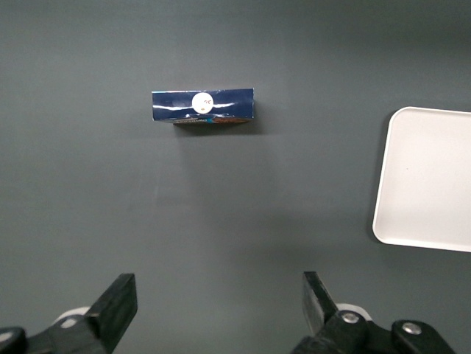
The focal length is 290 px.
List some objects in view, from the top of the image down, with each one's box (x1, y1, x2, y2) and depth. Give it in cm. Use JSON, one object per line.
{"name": "dark blue box", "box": [152, 88, 254, 124], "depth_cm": 41.9}
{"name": "white plastic tray", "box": [373, 107, 471, 251], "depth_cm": 55.4}

